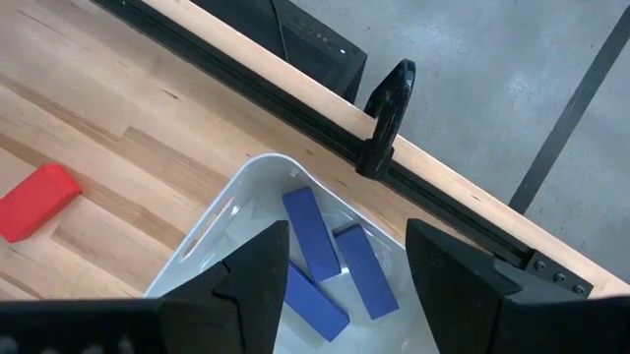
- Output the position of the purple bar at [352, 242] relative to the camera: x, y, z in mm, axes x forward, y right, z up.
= 266, 27, -53
